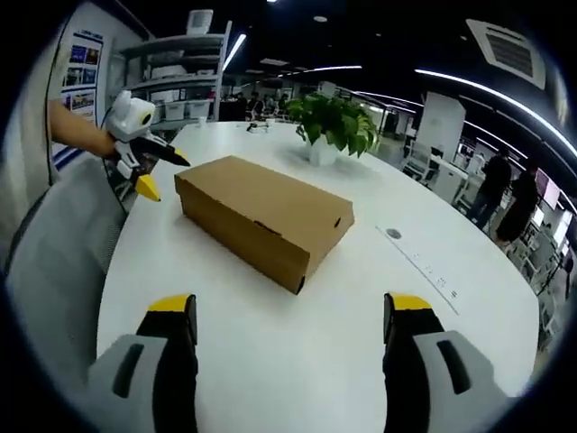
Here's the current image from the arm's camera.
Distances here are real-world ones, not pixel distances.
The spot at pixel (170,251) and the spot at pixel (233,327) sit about 6.8 inches from each other.
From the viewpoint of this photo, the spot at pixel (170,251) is 10.8 inches away.
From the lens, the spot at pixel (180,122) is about 71.7 inches away.
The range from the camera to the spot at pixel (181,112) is 73.4 inches.
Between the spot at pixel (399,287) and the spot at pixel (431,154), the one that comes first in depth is the spot at pixel (399,287).
